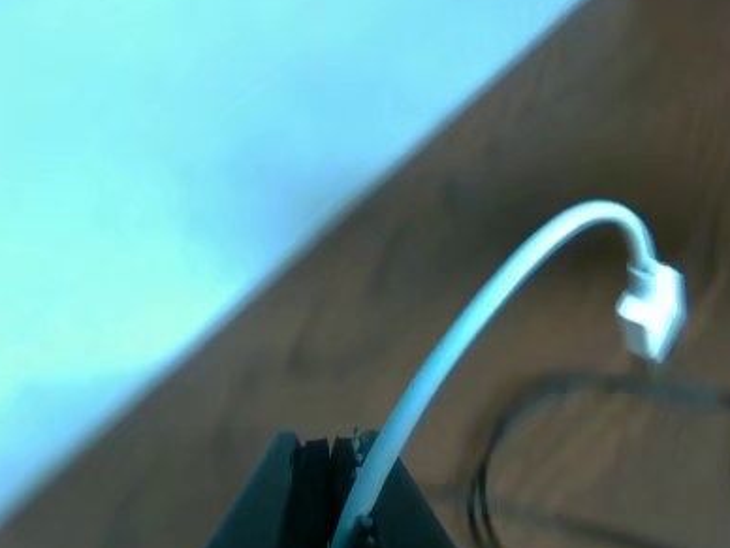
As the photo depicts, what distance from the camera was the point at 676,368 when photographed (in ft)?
1.59

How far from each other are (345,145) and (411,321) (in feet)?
0.64

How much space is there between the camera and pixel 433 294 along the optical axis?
22.54 inches

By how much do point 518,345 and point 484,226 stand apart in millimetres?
141

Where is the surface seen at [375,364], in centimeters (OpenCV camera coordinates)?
(0.8, 7.8, 53.8)

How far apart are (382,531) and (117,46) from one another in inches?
16.86

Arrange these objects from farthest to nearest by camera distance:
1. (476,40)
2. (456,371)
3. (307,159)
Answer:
1. (476,40)
2. (307,159)
3. (456,371)

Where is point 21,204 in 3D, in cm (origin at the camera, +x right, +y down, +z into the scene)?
(-23.8, -4.8, 40.7)

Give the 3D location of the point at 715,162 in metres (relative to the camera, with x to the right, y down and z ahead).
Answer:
(0.343, -0.110, 0.612)

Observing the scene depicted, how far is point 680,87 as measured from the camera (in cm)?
69.4

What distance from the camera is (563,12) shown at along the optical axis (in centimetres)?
82.6

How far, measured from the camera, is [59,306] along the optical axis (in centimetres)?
46.3

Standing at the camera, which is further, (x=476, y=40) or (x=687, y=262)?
(x=476, y=40)

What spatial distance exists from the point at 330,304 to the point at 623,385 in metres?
0.26

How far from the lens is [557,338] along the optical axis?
521mm

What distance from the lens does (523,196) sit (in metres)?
0.63

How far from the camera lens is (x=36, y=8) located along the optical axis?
1.189 feet

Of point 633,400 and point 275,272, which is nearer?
point 633,400

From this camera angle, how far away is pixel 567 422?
18.65 inches

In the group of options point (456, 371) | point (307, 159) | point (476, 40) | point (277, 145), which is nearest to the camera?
point (456, 371)

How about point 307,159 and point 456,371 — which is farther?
point 307,159

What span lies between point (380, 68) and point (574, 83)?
262 millimetres

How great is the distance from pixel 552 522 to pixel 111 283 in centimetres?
37.6
